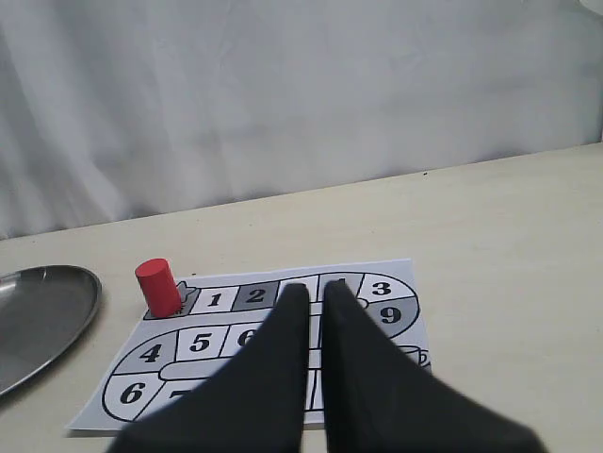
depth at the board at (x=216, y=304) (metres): 0.51
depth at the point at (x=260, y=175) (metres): 0.74
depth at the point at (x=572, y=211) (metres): 0.55
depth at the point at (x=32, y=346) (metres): 0.50
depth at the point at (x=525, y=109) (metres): 0.69
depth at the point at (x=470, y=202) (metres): 0.61
